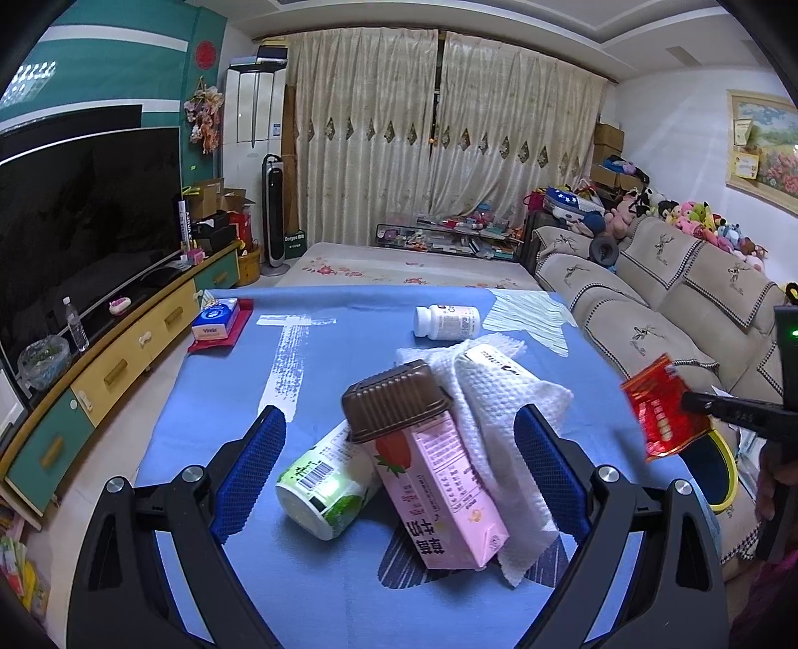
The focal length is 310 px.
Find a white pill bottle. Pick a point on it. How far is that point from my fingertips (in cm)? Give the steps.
Where the fingertips would meet: at (395, 409), depth ~ 13.1 cm
White pill bottle: at (436, 323), depth ~ 39.0 cm
Ahead = object depth - fingertip depth = 39.0 - 13.1 = 25.9 cm
Right of the fingertips ~ 5.2 cm
Down from the fingertips ~ -4.2 cm
Total distance = sqrt(ahead**2 + right**2 + down**2) = sqrt(25.9**2 + 5.2**2 + (-4.2)**2) = 26.7 cm
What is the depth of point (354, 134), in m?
2.324
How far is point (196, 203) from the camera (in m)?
1.555
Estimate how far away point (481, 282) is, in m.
2.005
